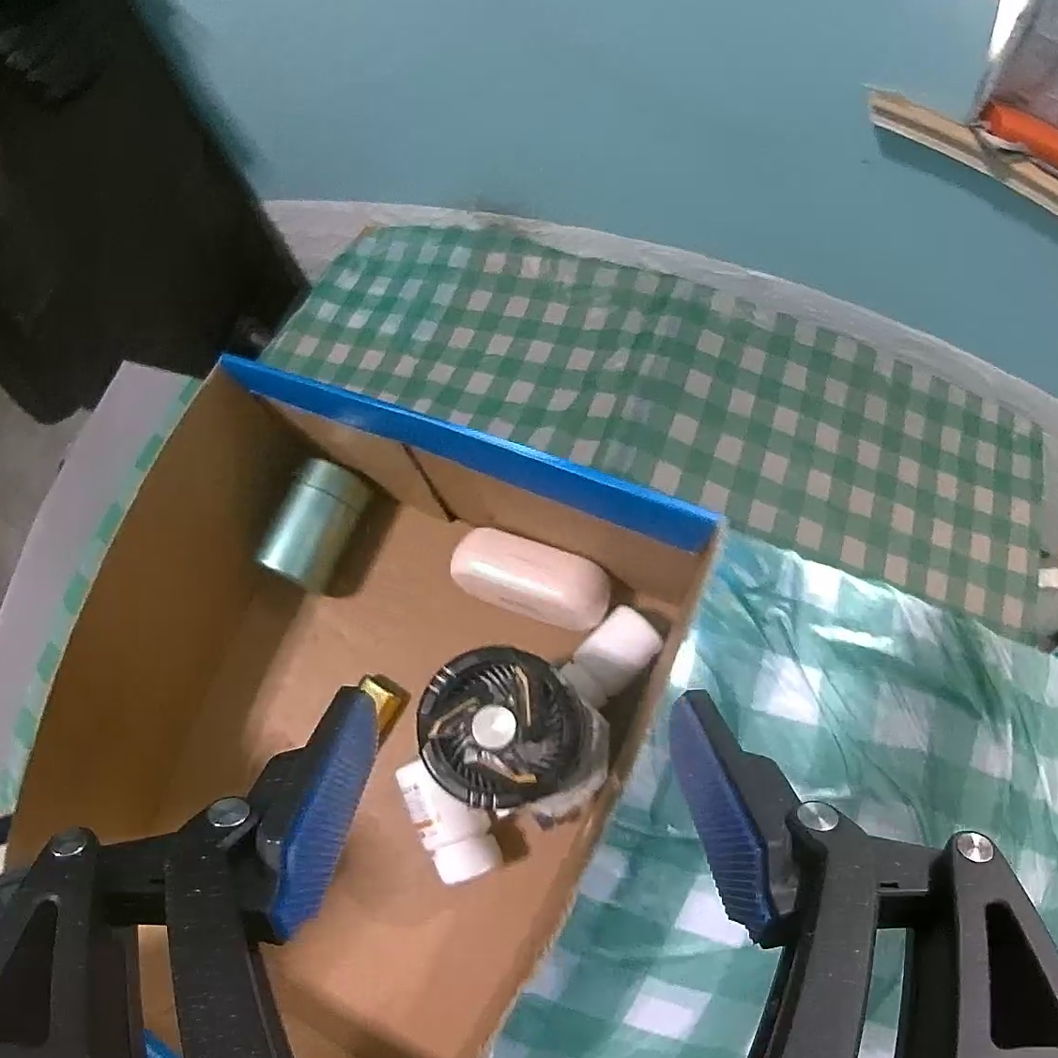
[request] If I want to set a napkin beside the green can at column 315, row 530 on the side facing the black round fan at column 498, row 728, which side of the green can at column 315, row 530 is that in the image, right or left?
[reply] Right
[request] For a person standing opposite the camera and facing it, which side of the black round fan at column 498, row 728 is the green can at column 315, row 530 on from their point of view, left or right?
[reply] Right
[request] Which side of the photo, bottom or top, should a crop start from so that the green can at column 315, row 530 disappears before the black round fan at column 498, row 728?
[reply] Top
